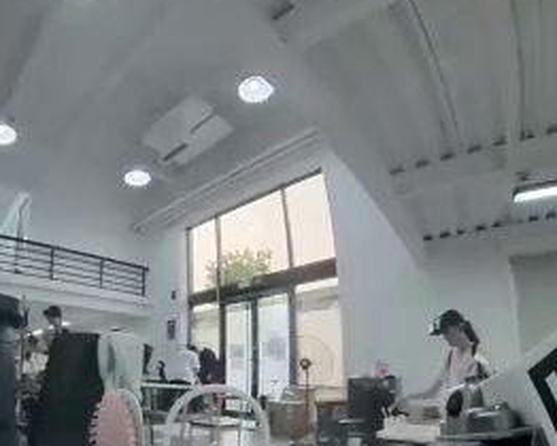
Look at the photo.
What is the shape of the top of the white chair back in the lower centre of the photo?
A rounded arch.
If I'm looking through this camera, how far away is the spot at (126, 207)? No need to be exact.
~709cm
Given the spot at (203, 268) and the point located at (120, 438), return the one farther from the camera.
The spot at (203, 268)
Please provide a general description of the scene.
The photo shows a high-ceilinged indoor space with white walls, a tall window with glass doors, and a raised level behind a railing. Several people are present, including a person in a dark cap standing at a cluttered surface on the right. Chairs, boxes and other items fill the lower part of the view.
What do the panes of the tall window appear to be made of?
The panes appear to be made of glass.
